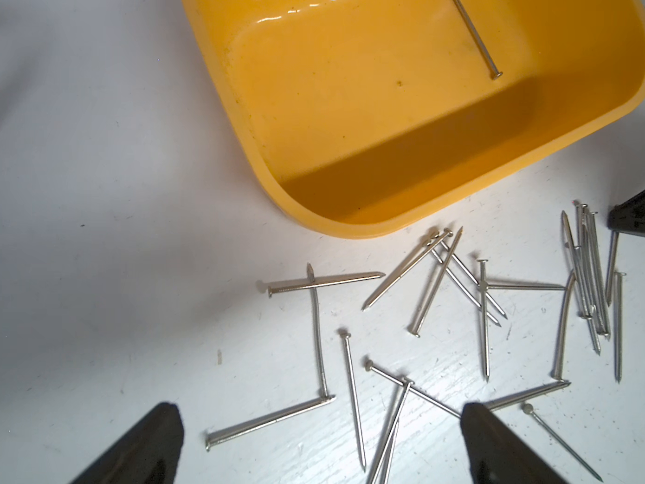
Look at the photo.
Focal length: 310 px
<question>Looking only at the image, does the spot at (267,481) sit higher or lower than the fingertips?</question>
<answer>lower</answer>
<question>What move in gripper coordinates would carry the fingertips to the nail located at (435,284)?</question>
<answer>right by 72 mm, down by 27 mm, forward by 104 mm</answer>
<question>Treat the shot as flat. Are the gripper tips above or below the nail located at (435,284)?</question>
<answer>below</answer>
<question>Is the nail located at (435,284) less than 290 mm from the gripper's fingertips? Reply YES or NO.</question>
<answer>YES</answer>
